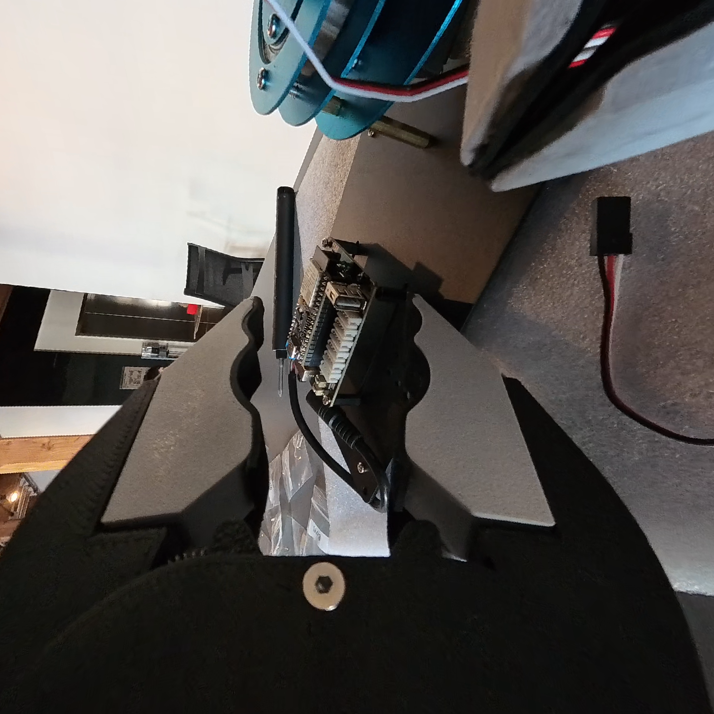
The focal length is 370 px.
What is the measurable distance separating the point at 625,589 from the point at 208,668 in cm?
5.8

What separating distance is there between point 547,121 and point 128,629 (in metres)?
0.085

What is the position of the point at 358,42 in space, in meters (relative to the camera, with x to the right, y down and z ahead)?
(0.000, -0.076, 0.083)

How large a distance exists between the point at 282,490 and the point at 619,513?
282 millimetres

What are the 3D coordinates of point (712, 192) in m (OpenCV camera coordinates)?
(0.075, -0.036, 0.080)

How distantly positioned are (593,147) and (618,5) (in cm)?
1.5

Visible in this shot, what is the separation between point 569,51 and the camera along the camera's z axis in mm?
40

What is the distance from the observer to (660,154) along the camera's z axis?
8.8 centimetres

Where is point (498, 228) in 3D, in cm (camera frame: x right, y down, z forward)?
(4.5, -4.3, 12.0)

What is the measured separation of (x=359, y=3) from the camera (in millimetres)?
80

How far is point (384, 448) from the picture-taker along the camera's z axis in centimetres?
17.0

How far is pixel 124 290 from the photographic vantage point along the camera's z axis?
2991mm

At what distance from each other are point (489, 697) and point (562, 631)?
0.013 metres

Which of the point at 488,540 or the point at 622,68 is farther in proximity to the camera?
the point at 488,540

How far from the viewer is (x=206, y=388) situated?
3.47 inches

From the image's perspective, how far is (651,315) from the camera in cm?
9.0

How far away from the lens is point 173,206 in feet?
7.998

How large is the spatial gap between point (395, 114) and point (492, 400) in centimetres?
15.3

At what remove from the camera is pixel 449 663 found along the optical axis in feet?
0.154
